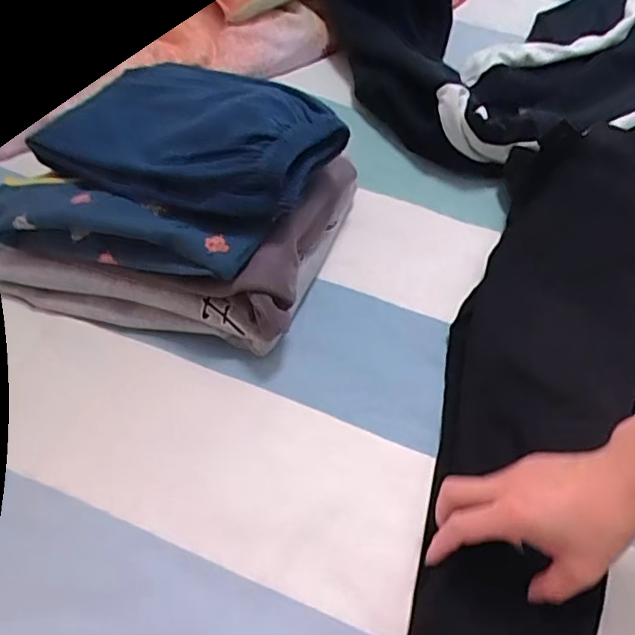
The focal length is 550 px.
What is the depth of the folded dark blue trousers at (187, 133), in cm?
51.4
